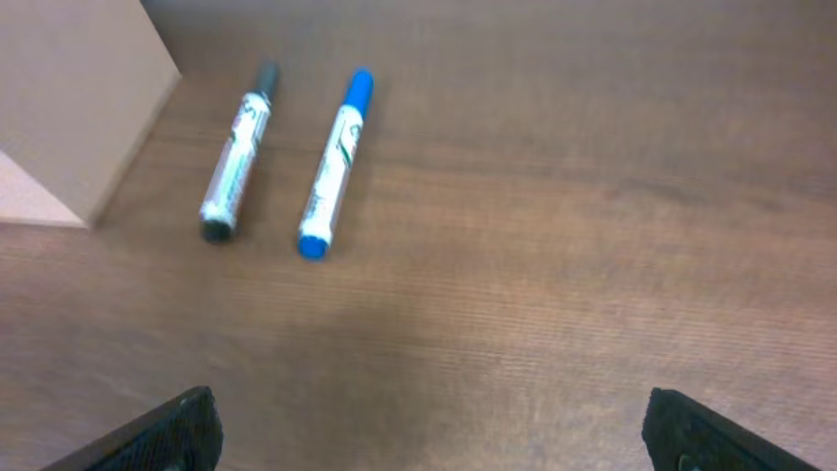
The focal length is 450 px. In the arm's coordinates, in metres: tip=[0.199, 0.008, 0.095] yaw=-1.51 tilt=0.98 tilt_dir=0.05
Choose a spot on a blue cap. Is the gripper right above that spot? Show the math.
Blue cap: pixel (359, 94)
Going straight down, the gripper lands at: (434, 465)
Error right in the image ≈ -0.049 m
Error up in the image ≈ 0.213 m
Image right, in the arm's axes = (cos(yaw), sin(yaw)) = (cos(-1.51), sin(-1.51)) = (0.061, -0.998)
Image up, in the arm's axes = (-sin(yaw), cos(yaw)) = (0.998, 0.061)
Move = error right · image right + error up · image up = -0.049 · (0.061, -0.998) + 0.213 · (0.998, 0.061) = (0.210, 0.062) m
New position = tip + move = (0.199, 0.008) + (0.210, 0.062) = (0.409, 0.070) m
Length of the move = √(0.210² + 0.062²) = 0.219 m
Lined up (within 0.02 m)? 0.219 ≥ 0.02, so no
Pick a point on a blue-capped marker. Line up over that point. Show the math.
Blue-capped marker: pixel (328, 187)
Going straight down, the gripper lands at: (434, 465)
Error right in the image ≈ -0.059 m
Error up in the image ≈ 0.136 m
Image right, in the arm's axes = (cos(yaw), sin(yaw)) = (cos(-1.51), sin(-1.51)) = (0.061, -0.998)
Image up, in the arm's axes = (-sin(yaw), cos(yaw)) = (0.998, 0.061)
Move = error right · image right + error up · image up = -0.059 · (0.061, -0.998) + 0.136 · (0.998, 0.061) = (0.132, 0.067) m
New position = tip + move = (0.199, 0.008) + (0.132, 0.067) = (0.331, 0.075) m
Length of the move = √(0.132² + 0.067²) = 0.148 m
Already lined up (within 0.02 m)? 0.148 ≥ 0.02, so no
